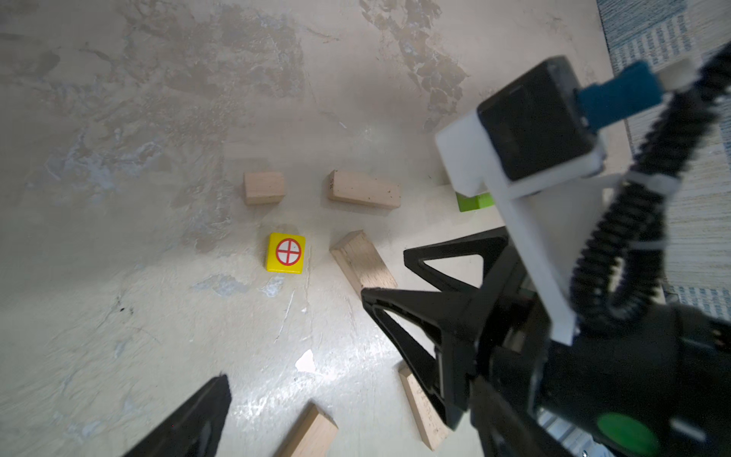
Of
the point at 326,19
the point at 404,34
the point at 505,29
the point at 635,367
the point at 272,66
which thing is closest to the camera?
the point at 635,367

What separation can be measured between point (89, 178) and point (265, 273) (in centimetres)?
13.8

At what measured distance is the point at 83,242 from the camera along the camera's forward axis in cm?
17.7

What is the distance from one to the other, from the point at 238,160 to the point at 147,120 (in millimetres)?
69

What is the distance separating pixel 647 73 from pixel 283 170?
0.722 ft

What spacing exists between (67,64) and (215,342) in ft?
0.714

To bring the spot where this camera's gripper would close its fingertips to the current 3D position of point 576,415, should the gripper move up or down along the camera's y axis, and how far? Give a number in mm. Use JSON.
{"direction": "down", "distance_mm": 20}

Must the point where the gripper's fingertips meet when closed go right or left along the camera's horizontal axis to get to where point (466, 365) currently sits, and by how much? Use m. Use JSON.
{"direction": "right", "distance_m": 0.048}

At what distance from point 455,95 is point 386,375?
32.8 cm

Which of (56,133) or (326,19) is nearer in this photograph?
(56,133)

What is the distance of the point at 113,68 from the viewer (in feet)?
0.636

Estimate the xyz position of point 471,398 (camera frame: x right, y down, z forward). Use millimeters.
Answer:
(44, 62, 94)

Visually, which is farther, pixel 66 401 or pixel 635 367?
pixel 66 401

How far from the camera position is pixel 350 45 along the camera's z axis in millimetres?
281

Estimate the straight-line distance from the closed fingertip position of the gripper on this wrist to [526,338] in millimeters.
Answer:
67

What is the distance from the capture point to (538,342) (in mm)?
92

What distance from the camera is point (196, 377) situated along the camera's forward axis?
7.62 inches

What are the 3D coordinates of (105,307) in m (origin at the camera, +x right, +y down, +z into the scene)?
(-0.170, 0.057, 0.177)

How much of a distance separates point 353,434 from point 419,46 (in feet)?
1.334

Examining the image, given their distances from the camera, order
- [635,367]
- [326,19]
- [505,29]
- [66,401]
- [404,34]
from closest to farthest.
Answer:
[635,367] → [66,401] → [326,19] → [404,34] → [505,29]

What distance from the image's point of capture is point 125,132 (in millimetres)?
193

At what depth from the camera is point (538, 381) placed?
0.089 meters

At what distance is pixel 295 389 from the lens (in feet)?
0.723

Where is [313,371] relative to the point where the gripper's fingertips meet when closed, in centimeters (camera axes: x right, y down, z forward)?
(-3.2, 7.5, 13.4)

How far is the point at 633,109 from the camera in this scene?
0.252ft

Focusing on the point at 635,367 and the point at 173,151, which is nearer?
the point at 635,367

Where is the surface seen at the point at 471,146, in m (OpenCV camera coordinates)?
(0.048, -0.027, 0.102)
